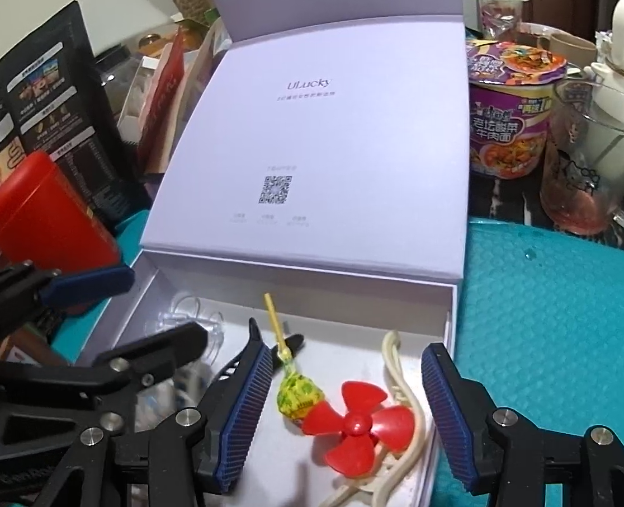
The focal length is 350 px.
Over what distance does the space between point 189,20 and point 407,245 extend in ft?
1.596

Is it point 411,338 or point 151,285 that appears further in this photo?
point 151,285

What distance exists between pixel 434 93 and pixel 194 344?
7.67 inches

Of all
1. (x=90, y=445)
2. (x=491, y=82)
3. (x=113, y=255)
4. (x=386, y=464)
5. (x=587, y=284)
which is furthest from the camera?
(x=113, y=255)

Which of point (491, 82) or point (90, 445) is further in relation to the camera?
point (491, 82)

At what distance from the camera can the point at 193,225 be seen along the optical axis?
22.3 cm

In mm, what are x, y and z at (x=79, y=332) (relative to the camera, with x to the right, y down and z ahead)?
(-236, 77, 283)

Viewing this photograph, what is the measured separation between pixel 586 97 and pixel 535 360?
0.216 metres

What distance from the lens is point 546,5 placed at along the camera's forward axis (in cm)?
207.1

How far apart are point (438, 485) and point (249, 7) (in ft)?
1.279

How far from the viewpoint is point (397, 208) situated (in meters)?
0.174

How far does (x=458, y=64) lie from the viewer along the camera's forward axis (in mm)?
191

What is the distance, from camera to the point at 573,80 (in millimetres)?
191

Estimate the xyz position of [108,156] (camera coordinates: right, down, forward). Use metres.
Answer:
(-0.217, -0.102, 0.310)

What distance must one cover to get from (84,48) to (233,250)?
0.881ft

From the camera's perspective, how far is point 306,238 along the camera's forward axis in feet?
0.616

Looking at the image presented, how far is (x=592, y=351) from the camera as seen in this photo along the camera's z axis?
151mm

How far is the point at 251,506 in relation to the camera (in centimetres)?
15.5

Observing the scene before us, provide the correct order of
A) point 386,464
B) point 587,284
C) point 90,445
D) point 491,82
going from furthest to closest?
point 491,82, point 587,284, point 386,464, point 90,445

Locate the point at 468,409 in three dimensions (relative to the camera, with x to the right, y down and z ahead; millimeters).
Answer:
(39, 40, 75)

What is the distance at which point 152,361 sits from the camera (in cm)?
11.7

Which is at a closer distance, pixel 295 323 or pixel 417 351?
pixel 417 351

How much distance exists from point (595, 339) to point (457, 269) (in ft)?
0.370
